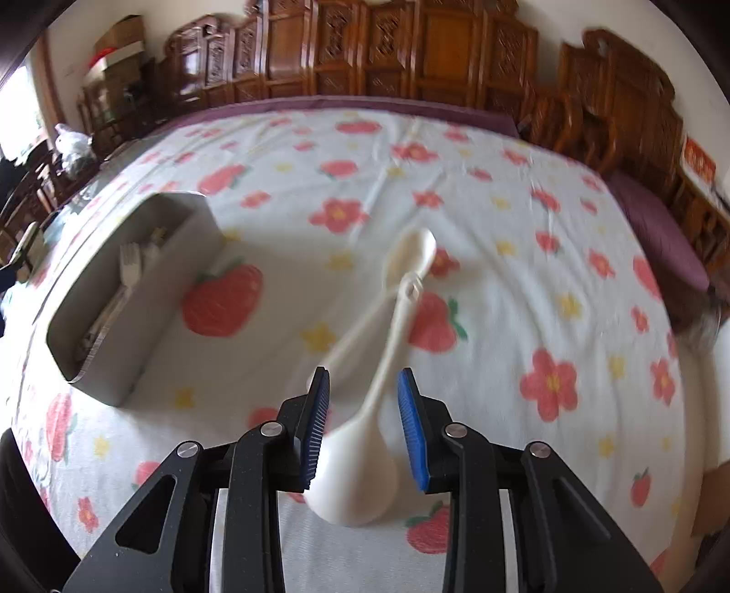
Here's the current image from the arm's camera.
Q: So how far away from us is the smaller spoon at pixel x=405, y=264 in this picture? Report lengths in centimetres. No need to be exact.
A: Looking through the camera, the smaller spoon at pixel x=405, y=264 is about 22 centimetres away.
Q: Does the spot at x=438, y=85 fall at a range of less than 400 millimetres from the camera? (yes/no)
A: no
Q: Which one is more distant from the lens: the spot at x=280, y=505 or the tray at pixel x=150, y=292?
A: Measured from the camera, the farther of the spot at x=280, y=505 and the tray at pixel x=150, y=292 is the tray at pixel x=150, y=292.
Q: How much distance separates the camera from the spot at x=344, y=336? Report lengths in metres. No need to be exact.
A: Measured from the camera, the spot at x=344, y=336 is 0.19 metres away.
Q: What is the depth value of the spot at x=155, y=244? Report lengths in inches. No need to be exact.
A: From the lens, the spot at x=155, y=244 is about 9 inches away.
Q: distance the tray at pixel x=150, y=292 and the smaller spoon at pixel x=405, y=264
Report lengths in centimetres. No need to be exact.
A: The smaller spoon at pixel x=405, y=264 lies at a distance from the tray at pixel x=150, y=292 of about 21 centimetres.
